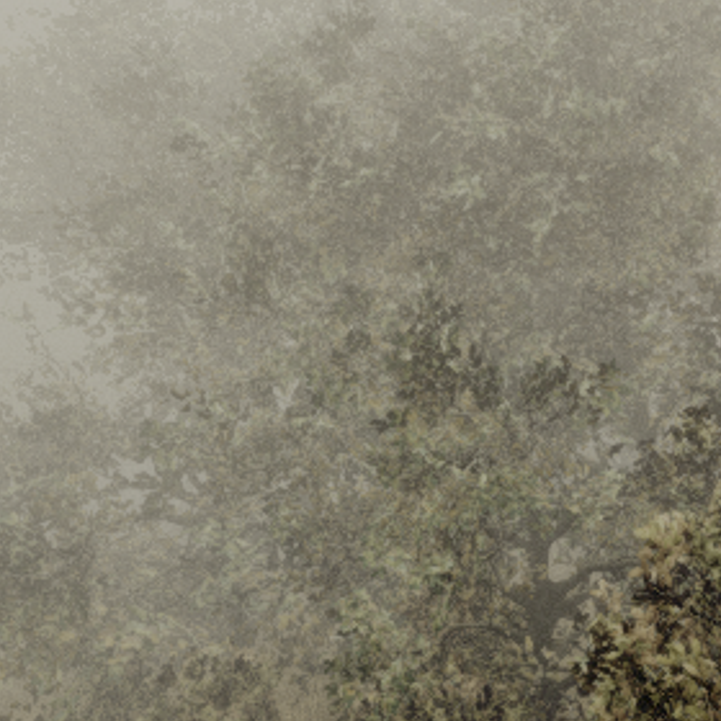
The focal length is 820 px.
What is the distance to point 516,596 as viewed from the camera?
1274cm

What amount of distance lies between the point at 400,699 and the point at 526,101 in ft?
25.1

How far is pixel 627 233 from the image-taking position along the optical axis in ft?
37.4

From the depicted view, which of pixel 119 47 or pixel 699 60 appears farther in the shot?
pixel 119 47

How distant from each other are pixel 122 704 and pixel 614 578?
10.4m

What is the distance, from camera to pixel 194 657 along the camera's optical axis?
15.8 metres

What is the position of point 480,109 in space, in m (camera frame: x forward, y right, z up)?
(11.32, 1.74, 3.66)

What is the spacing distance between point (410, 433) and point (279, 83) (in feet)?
20.2

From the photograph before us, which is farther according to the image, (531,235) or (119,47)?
(119,47)

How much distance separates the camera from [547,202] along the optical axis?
428 inches

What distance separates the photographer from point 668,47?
1062 centimetres

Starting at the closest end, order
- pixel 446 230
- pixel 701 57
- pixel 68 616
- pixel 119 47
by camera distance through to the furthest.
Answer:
pixel 446 230
pixel 701 57
pixel 68 616
pixel 119 47

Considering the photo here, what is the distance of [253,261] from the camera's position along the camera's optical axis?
37.4 ft

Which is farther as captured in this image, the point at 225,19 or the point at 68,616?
the point at 225,19

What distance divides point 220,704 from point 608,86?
38.4 ft

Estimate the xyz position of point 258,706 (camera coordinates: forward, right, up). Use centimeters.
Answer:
(1479, -149, -542)

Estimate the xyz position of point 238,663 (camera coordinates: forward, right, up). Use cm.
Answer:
(1470, -182, -470)

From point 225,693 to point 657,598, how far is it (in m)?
10.7

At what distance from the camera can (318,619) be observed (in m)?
16.5

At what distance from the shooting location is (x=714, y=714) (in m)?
5.40

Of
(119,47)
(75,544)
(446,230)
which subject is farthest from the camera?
(119,47)

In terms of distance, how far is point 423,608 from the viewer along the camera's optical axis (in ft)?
40.6

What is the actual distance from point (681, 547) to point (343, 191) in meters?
7.38
